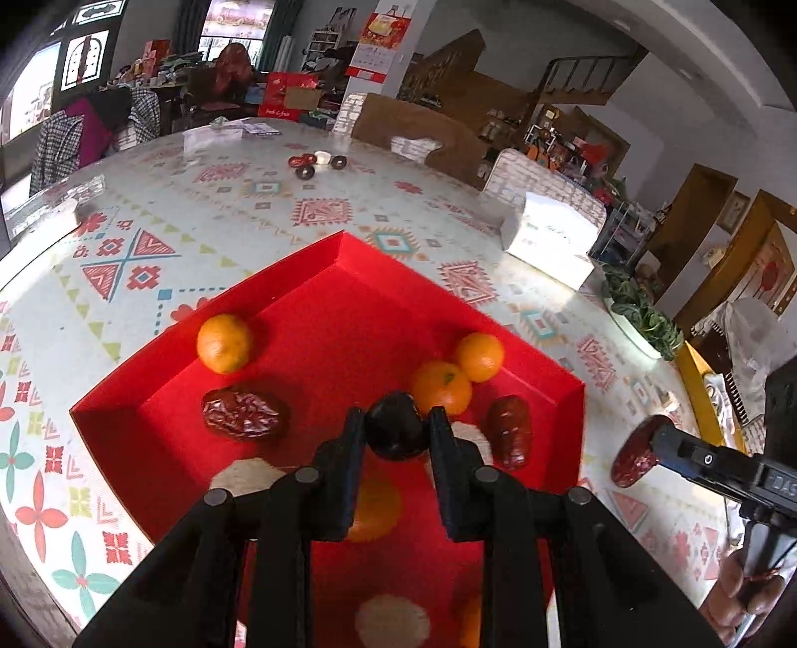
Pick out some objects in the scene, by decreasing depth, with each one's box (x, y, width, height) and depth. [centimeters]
- red cardboard box: [258, 72, 59, 49]; 189.4 cm
- brown chair: [351, 94, 137, 93]; 75.1 cm
- green leafy vegetable: [603, 266, 81, 94]; 40.3 cm
- white tissue box: [501, 192, 98, 98]; 37.8 cm
- red box tray: [71, 233, 513, 415]; 21.2 cm
- small orange fruit: [455, 333, 50, 50]; 19.3 cm
- small orange fruit: [410, 360, 62, 56]; 16.8 cm
- small orange fruit: [197, 314, 56, 60]; 13.9 cm
- small orange fruit: [347, 476, 54, 66]; 11.2 cm

